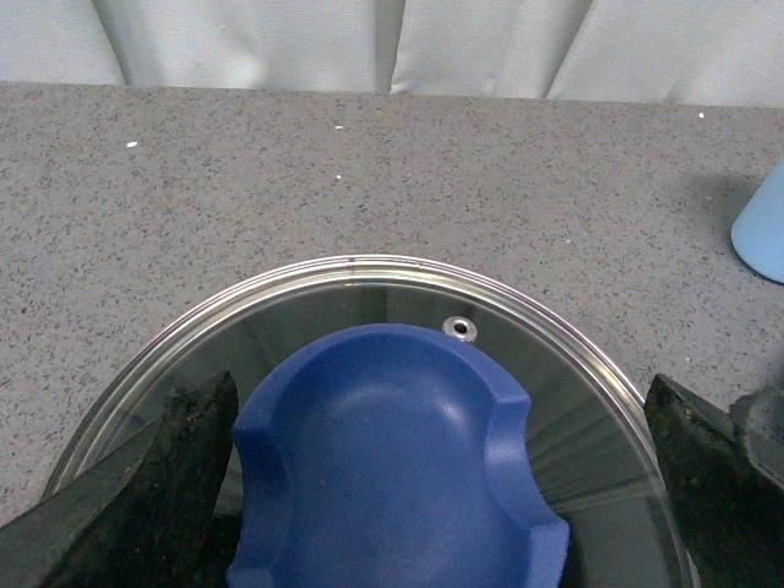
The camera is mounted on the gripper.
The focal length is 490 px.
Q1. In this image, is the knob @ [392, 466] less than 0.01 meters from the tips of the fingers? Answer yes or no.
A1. No

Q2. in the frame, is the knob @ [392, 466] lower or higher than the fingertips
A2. Lower

